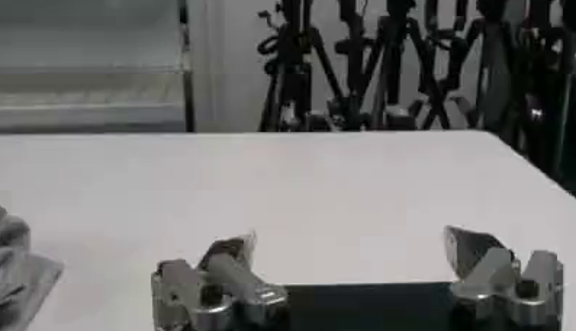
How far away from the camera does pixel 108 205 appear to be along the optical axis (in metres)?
0.521

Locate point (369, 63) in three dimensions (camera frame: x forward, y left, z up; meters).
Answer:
(1.226, -0.214, 0.266)

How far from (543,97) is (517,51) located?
0.179 meters

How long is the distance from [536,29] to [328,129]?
1.978ft

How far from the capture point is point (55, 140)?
70.1cm

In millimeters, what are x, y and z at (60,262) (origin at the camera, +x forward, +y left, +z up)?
(428, 188, -80)

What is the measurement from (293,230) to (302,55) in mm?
696

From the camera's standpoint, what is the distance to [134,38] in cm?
137.8

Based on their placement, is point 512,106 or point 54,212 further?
point 512,106

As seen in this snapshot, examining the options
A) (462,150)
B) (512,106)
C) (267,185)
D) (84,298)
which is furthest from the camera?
(512,106)

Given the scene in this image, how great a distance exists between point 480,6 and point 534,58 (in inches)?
8.17

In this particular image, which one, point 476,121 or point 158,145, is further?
point 476,121

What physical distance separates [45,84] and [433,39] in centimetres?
101.8

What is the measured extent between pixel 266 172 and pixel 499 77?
2.999ft

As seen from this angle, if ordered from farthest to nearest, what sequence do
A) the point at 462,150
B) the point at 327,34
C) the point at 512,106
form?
the point at 327,34, the point at 512,106, the point at 462,150

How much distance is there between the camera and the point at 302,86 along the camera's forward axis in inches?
43.13

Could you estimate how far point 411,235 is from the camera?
17.73 inches

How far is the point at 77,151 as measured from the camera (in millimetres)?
659

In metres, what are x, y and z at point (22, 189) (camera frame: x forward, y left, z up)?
(0.558, 0.287, -0.025)

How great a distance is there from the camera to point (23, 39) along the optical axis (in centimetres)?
136.1

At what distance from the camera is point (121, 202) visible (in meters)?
0.524

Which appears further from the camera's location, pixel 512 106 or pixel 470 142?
pixel 512 106

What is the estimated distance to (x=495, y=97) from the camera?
1.244 m
